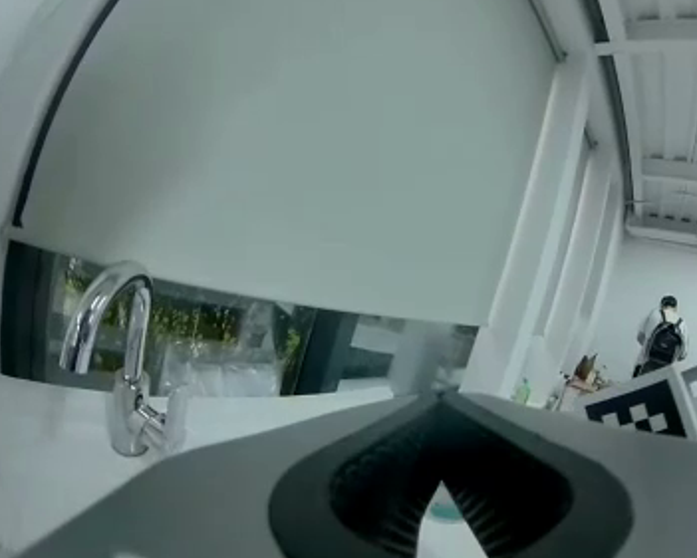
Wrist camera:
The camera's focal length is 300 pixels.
Question: From the camera, how far is the spot at pixel (455, 386)?
Answer: 74.4 inches

Question: From the camera, how far is the spot at pixel (453, 265)?
Answer: 40.1 inches

Question: From the camera, how far is the spot at pixel (596, 320)?
Answer: 98.3 inches

